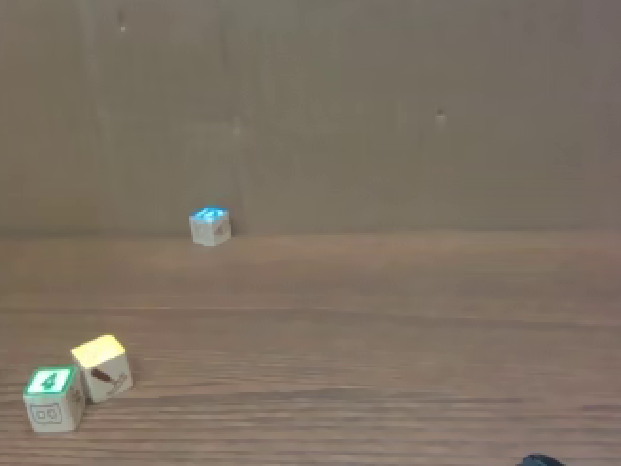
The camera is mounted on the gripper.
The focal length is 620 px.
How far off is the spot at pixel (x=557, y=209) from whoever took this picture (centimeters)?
Close to 60.2 centimeters.
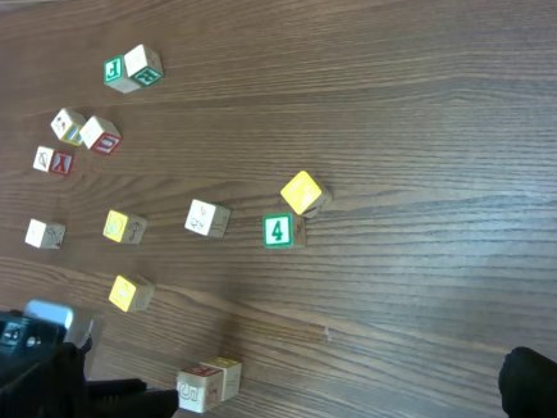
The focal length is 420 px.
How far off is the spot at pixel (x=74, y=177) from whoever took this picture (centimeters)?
Close to 55.6 centimeters.
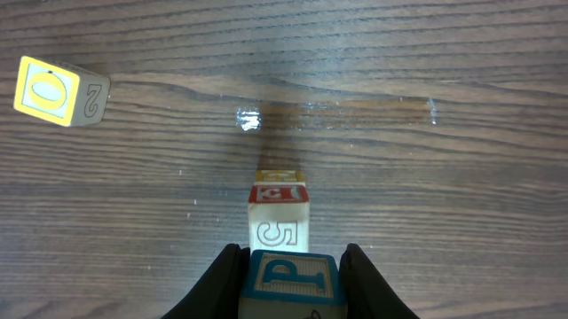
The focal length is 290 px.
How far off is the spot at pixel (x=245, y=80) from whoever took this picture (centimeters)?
Close to 18.2 centimeters.
